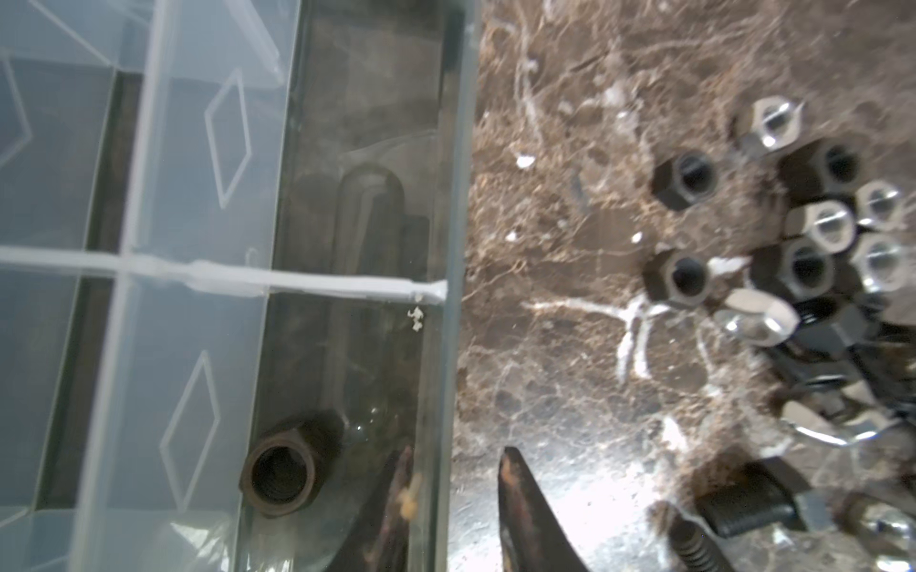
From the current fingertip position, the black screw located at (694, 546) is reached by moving 8.6 centimeters right, 4.3 centimeters down and 0.0 centimeters forward.
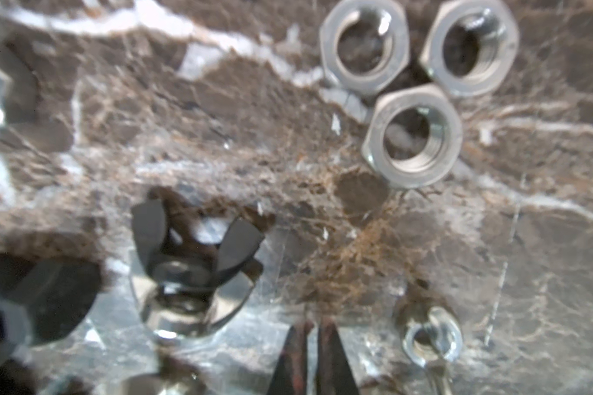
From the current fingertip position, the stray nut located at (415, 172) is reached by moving 2.6 centimeters right, 5.4 centimeters up and 0.6 centimeters forward.
